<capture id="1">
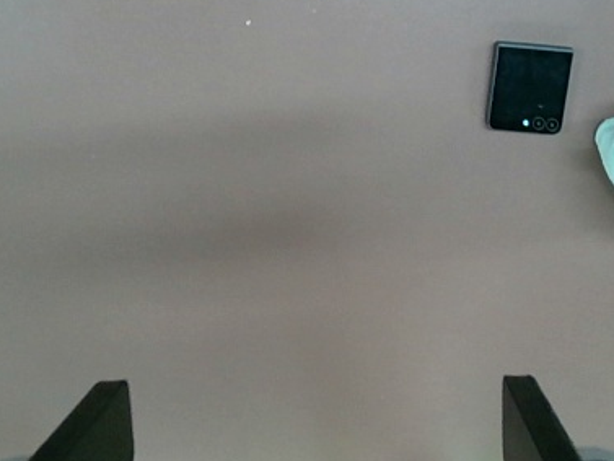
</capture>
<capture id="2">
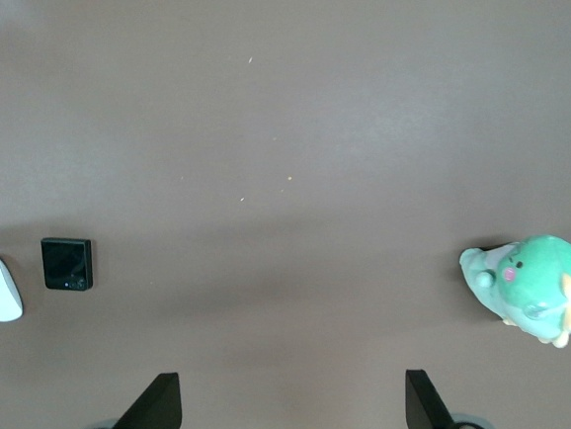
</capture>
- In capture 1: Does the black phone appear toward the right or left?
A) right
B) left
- A
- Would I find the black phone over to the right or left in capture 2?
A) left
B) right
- A
